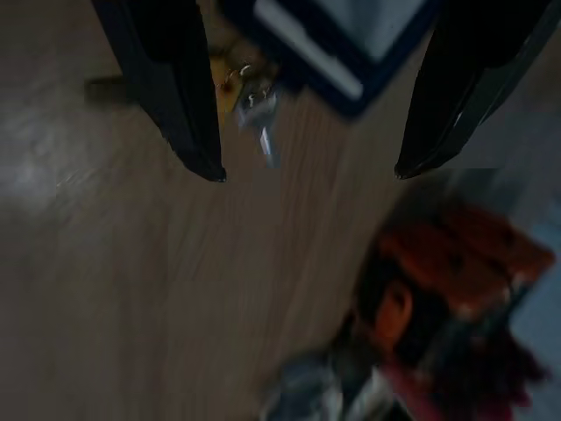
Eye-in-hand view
Of the two, the surface at <390, 208> and the surface at <273, 128>, the one nearest the camera is the surface at <273, 128>.
Of the two, the small key at pixel <263, 132> and the surface at <177, 284>, the one nearest the camera is the small key at pixel <263, 132>.
Of the two, the surface at <386, 347> and the surface at <93, 293>, the one nearest the camera is the surface at <93, 293>.
